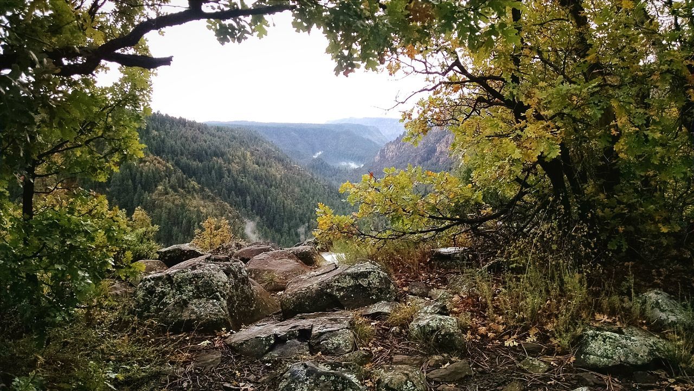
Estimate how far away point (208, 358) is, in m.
4.381
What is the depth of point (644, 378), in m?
3.451
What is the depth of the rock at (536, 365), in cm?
376.4
